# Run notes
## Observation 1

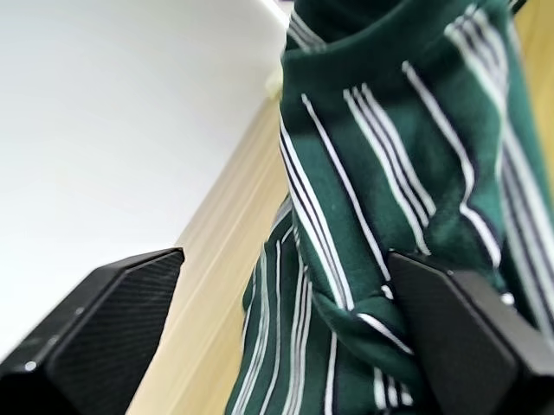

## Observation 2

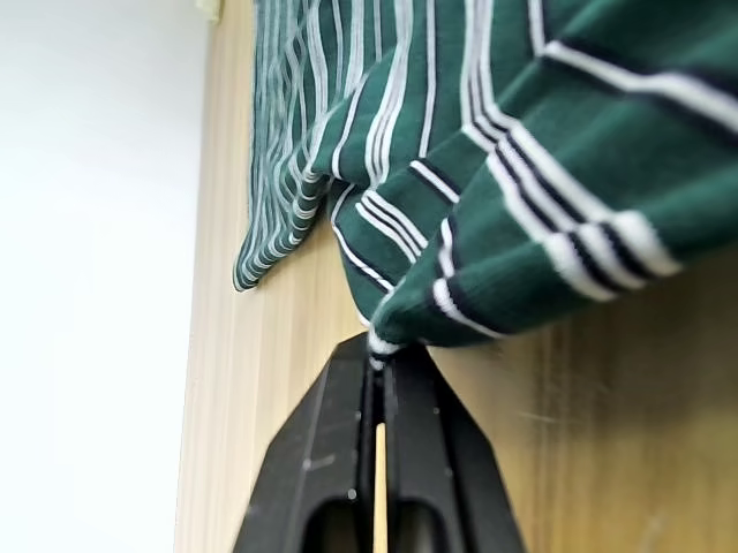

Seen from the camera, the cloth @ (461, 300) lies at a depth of 2.7in.
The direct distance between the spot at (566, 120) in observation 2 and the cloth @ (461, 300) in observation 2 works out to 1.7in.
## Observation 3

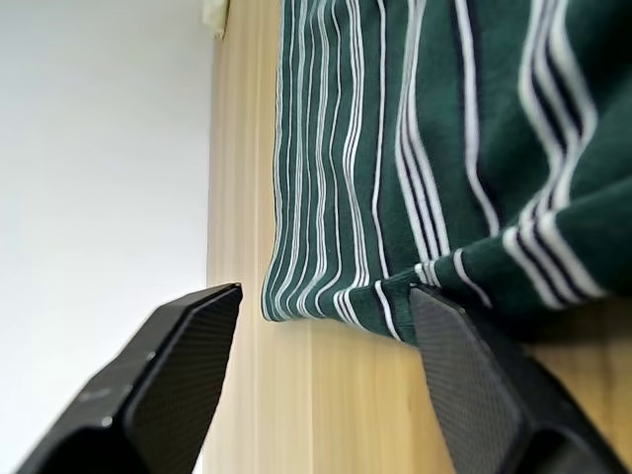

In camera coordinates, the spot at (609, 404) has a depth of 2.7in.
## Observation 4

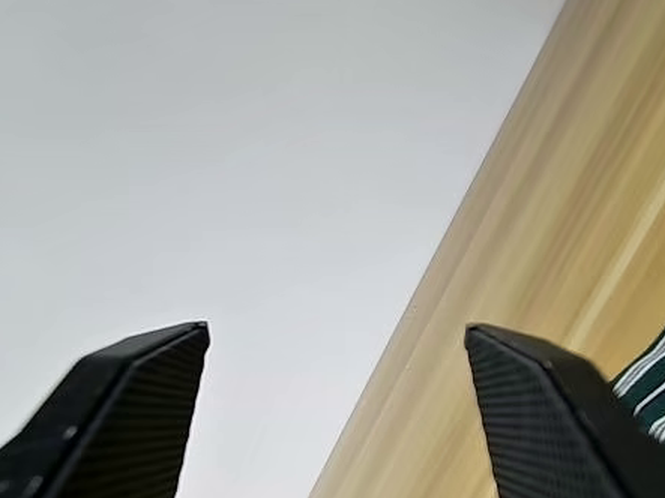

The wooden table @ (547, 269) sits 14.0in from the camera.
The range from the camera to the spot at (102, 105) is 21.7in.
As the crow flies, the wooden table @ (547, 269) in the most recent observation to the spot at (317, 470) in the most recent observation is 16.8in.
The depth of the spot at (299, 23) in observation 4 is 22.3in.
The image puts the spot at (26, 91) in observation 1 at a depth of 19.0in.
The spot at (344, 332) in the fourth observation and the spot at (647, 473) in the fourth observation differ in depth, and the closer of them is the spot at (647, 473) in the fourth observation.
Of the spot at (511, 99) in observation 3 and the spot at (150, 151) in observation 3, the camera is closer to the spot at (511, 99) in observation 3.
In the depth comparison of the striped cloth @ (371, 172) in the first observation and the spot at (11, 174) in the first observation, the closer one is the striped cloth @ (371, 172) in the first observation.
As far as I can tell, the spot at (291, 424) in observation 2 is 2.5in from the camera.
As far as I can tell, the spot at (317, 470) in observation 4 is 23.9in from the camera.
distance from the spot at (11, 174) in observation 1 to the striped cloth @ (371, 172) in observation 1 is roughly 24.9in
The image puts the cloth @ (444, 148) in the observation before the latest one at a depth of 3.6in.
